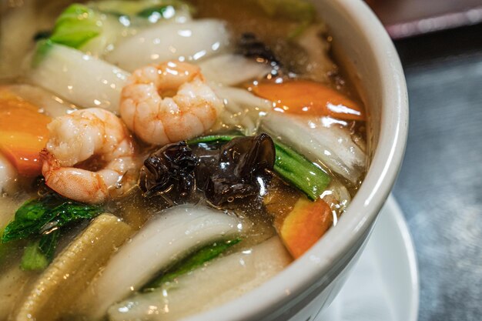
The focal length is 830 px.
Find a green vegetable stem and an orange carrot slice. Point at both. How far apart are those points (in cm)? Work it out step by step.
Green vegetable stem: pixel (286, 165), depth ≈ 28.9 cm
Orange carrot slice: pixel (309, 99), depth ≈ 31.3 cm
Offset in the image plane ≈ 2.7 cm
Depth offset = 31.3 − 28.9 = 2.4 cm
Straight-line distance = √(offset in the image plane² + depth offset²) = √(2.7² + 2.4²) = 3.6 cm
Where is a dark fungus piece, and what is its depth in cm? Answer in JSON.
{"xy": [239, 169], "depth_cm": 28.2}
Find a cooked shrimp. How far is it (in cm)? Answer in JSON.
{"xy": [166, 108], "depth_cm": 29.0}
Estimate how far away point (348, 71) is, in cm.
32.1
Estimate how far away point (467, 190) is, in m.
0.381
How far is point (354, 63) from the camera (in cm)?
31.5
